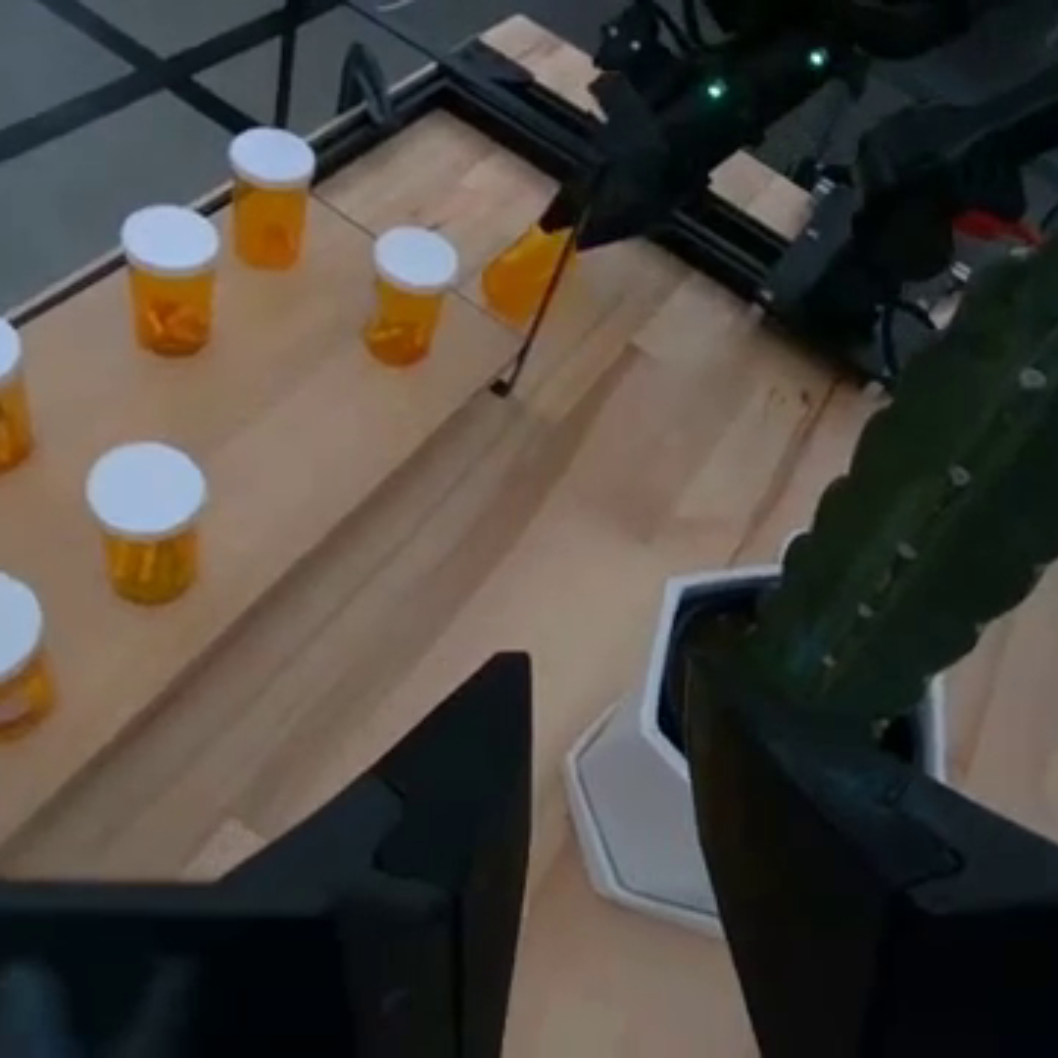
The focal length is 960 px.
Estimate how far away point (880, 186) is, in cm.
62.3
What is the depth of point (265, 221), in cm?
53.5
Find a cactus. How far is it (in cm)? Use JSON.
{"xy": [1021, 415], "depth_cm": 24.0}
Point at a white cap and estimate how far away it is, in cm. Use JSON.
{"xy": [148, 489], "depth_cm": 38.5}
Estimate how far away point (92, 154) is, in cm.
187.1
